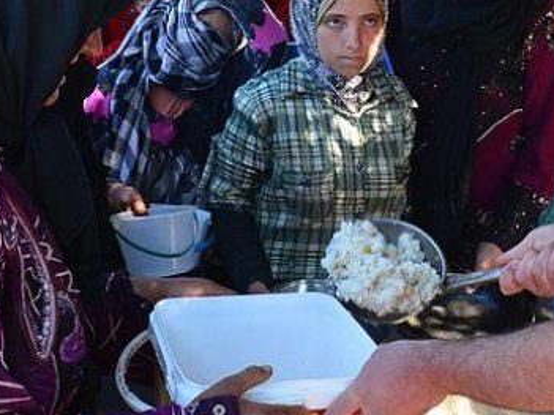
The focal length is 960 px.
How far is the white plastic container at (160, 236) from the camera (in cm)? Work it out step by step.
Endpoints: (111, 224), (210, 224)
True size: about 29.1 cm
Size in the image = 210 - 111 = 99 px
Distance from the camera = focal length * true size / size in the image = 960 * 29.1 / 99 = 282.2 cm
